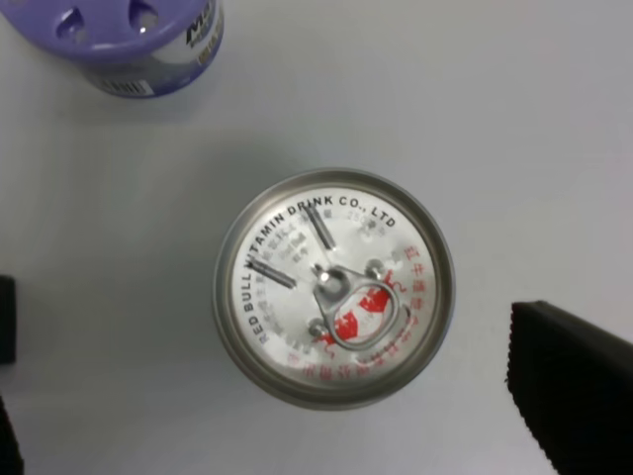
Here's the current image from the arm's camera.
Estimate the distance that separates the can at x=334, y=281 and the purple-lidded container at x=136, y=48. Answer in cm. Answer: 10.6 cm.
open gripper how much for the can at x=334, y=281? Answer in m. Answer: 0.058 m.
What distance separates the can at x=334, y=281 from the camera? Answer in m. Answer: 0.146 m.
